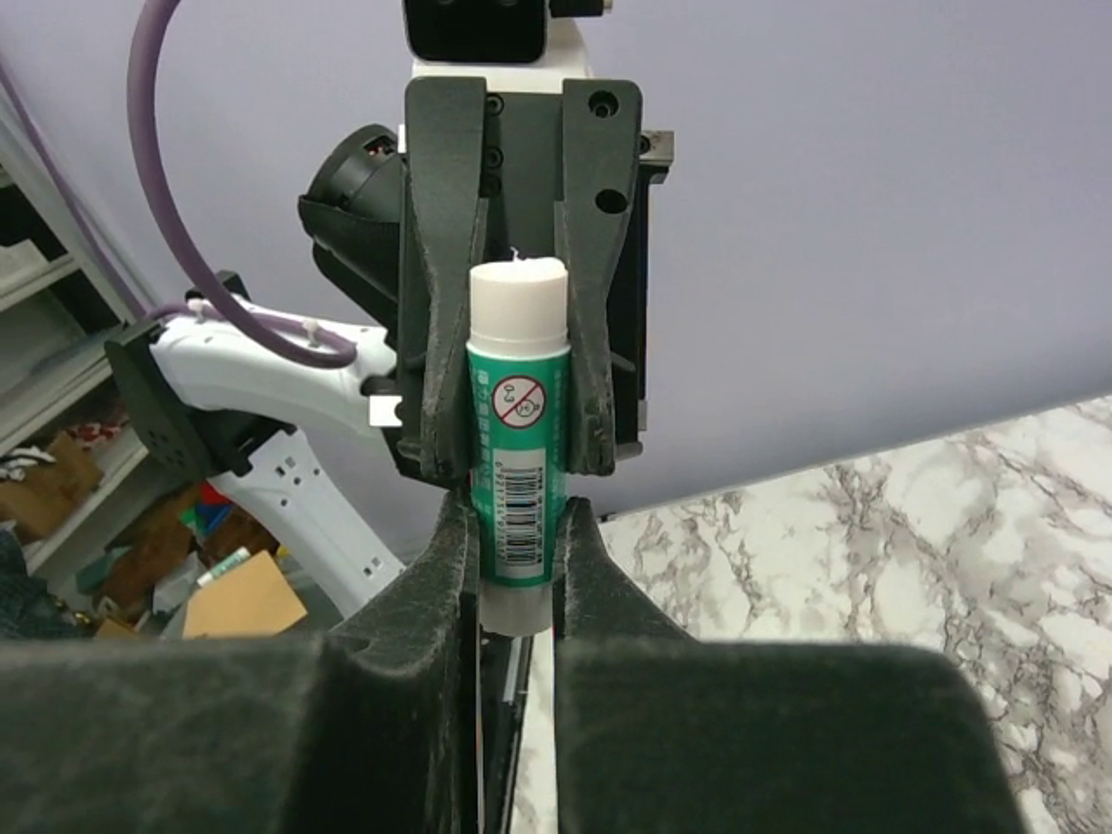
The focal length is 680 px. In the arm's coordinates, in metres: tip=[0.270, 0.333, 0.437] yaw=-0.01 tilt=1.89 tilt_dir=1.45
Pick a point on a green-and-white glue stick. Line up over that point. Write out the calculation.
Green-and-white glue stick: pixel (518, 296)
Spot straight below the gripper: (534, 511)
Gap right in the picture ~ 0.017 m, ignoring height (the point only appears left of the landing spot because of the viewpoint)
Gap up in the picture ~ -0.011 m, ignoring height (the point only appears above the landing spot because of the viewpoint)
Picture right, in the arm's axes = (cos(yaw), sin(yaw)) = (cos(-0.01), sin(-0.01)) = (1.000, -0.010)
Picture up, in the arm's axes = (-sin(yaw), cos(yaw)) = (0.010, 1.000)
Move = gap right * picture right + gap up * picture up = 0.017 * (1.000, -0.010) + (-0.011) * (0.010, 1.000) = (0.017, -0.011) m
New position = tip + move = (0.270, 0.333) + (0.017, -0.011) = (0.287, 0.322) m
Length of the move = sqrt(0.017**2 + (-0.011)**2) = 0.02025 m
Lined up already (within 0.02 m)? 0.02025 >= 0.02, so no
